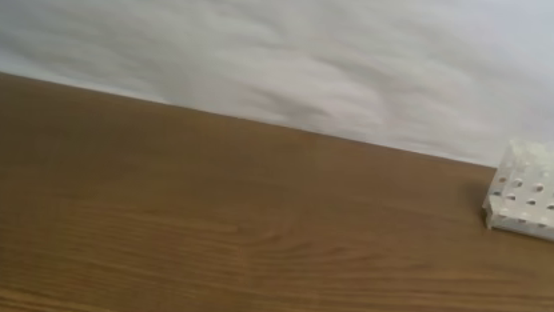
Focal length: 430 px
Question: please estimate depth for the point at 84,152
A. 107.8 cm B. 51.4 cm C. 24.5 cm
Answer: B

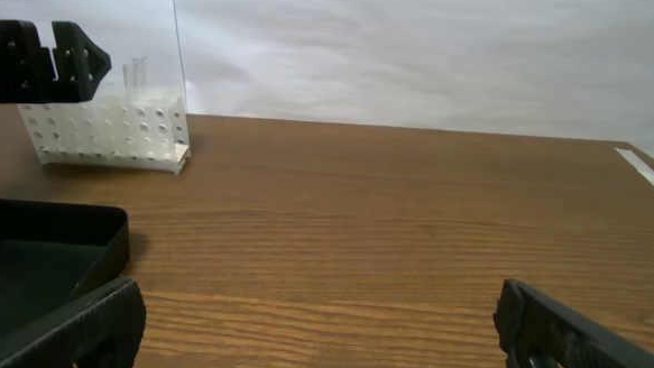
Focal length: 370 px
Question: please estimate depth for the point at 91,356
A. 7.9 cm B. 12.0 cm
Answer: A

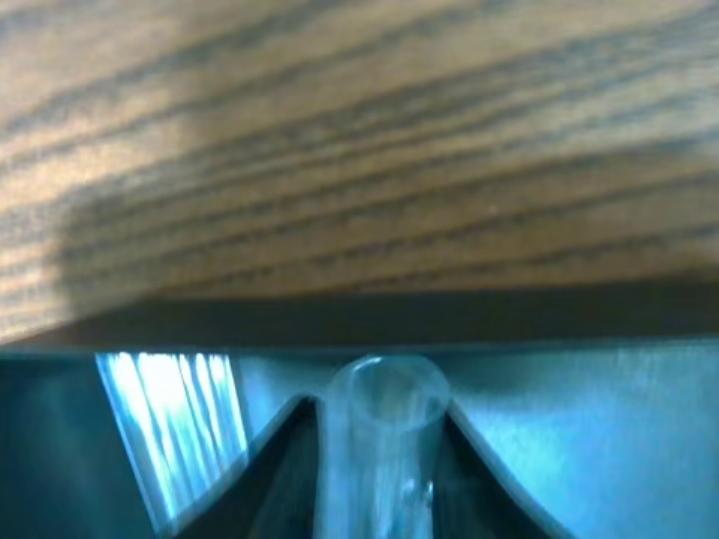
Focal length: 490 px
Question: please estimate depth for the point at 207,255
A. 81.6 cm B. 12.5 cm C. 23.4 cm D. 43.7 cm
Answer: B

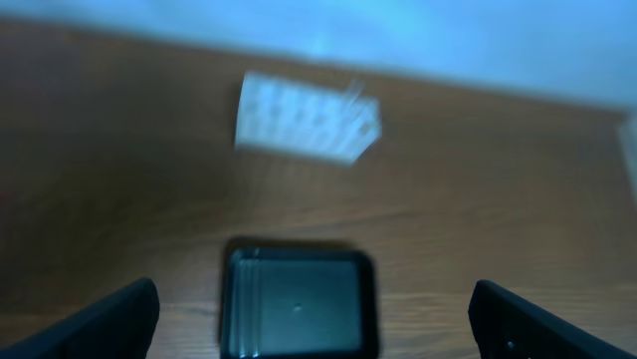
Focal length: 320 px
Question: please estimate depth for the point at 395,178
A. 50.8 cm B. 34.1 cm
Answer: A

